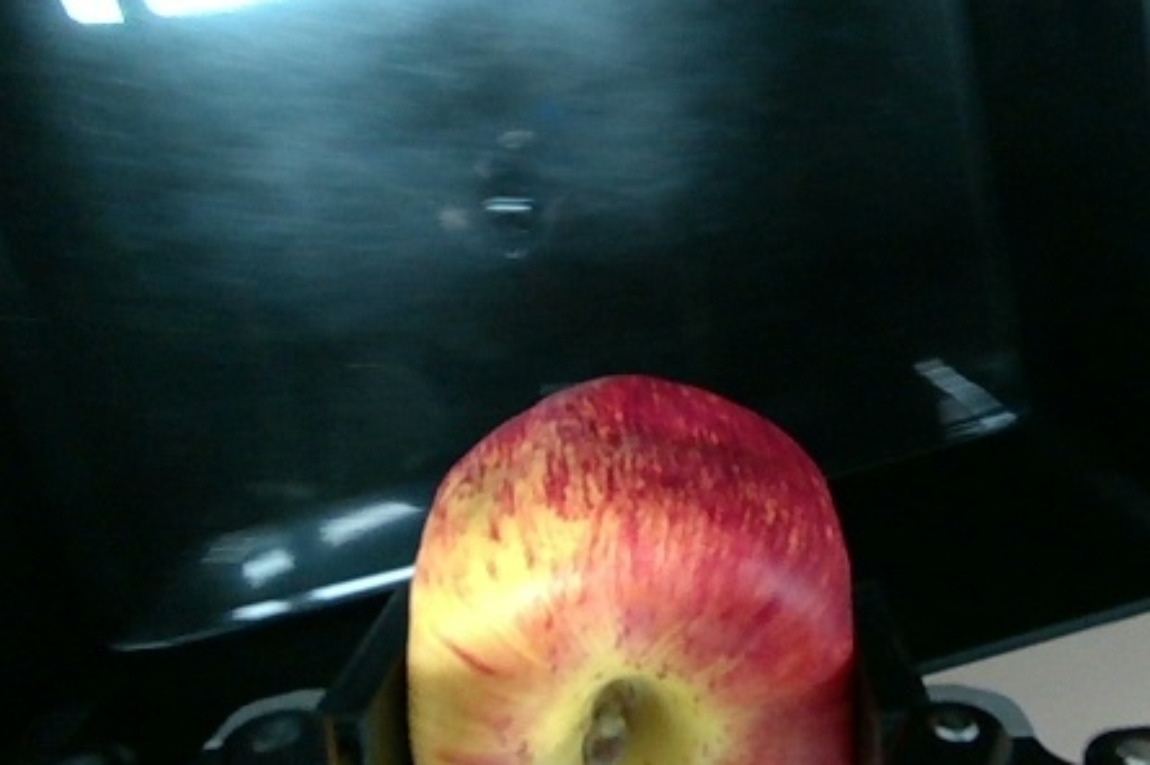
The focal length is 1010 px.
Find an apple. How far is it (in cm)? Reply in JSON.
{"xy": [634, 629], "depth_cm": 12.9}
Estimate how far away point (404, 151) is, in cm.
29.7
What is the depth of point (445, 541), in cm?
13.7
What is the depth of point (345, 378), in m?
0.306
